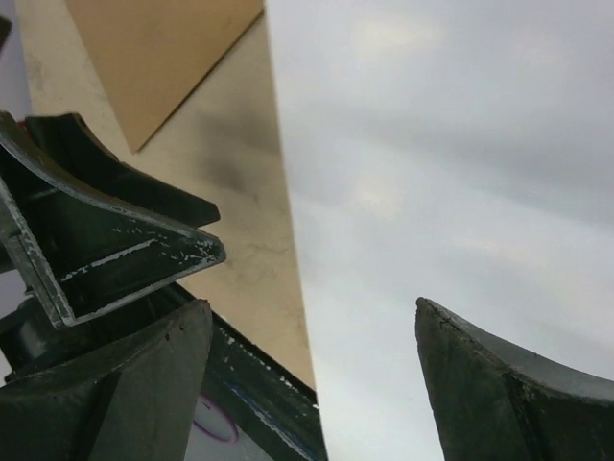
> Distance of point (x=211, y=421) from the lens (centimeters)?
49.1
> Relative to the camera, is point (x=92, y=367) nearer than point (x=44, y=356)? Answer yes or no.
Yes.
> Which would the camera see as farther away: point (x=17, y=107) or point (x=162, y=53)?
point (x=17, y=107)
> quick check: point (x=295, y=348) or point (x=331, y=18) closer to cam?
point (x=331, y=18)
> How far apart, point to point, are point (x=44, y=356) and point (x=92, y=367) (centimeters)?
36.4
